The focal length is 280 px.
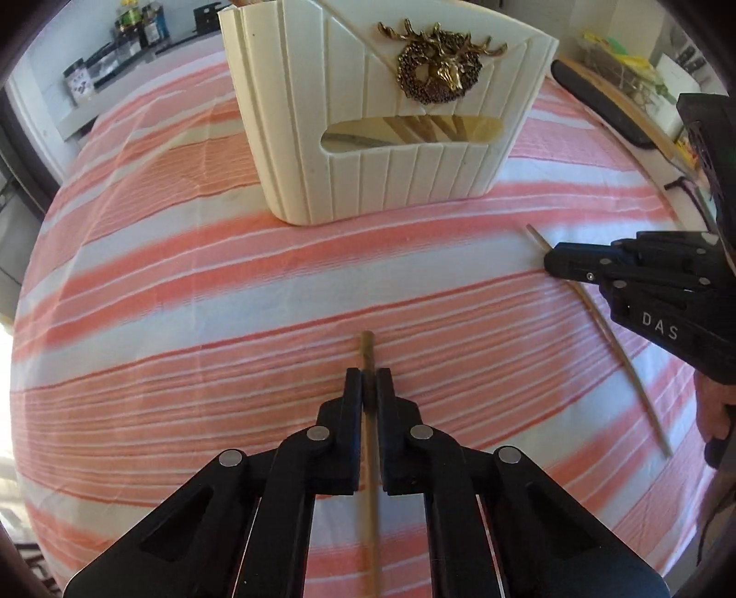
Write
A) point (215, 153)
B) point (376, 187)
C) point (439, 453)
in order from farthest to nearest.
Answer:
point (215, 153) > point (376, 187) > point (439, 453)

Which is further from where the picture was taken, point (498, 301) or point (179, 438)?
point (498, 301)

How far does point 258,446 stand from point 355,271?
3.88 inches

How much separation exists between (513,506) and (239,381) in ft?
0.392

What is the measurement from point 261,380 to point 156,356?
0.065m

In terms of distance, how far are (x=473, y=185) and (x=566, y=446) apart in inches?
6.49

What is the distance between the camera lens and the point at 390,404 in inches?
3.73

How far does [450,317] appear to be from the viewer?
139 mm

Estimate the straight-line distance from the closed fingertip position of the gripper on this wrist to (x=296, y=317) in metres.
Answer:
0.044

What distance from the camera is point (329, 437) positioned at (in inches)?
2.97

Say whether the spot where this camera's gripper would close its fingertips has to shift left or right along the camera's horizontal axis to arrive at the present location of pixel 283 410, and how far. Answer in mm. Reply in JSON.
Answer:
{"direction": "left", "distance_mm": 36}

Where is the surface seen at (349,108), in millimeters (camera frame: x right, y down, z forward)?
(-6, -78, 94)

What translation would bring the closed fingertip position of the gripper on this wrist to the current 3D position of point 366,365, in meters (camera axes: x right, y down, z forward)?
(0.001, -0.007, -0.005)

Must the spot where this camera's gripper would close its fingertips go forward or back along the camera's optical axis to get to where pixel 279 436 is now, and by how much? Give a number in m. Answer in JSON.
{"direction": "back", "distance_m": 0.018}

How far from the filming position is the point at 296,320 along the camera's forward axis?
5.27 inches

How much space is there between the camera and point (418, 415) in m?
0.090

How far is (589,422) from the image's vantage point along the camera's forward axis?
0.115 metres

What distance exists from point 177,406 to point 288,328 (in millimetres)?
72

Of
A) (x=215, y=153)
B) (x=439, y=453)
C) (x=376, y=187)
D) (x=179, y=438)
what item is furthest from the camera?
(x=215, y=153)

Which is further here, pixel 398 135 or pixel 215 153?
pixel 215 153

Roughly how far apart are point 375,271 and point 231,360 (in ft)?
0.280

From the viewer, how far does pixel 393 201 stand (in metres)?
0.156

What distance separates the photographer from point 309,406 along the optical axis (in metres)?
0.119

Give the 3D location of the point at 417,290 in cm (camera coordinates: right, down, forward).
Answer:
(2.7, -0.7, 14.3)

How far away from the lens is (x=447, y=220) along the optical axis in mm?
163

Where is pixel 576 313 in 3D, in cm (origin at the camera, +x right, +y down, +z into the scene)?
(13.2, 0.6, 14.2)

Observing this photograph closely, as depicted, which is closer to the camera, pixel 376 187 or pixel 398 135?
pixel 398 135
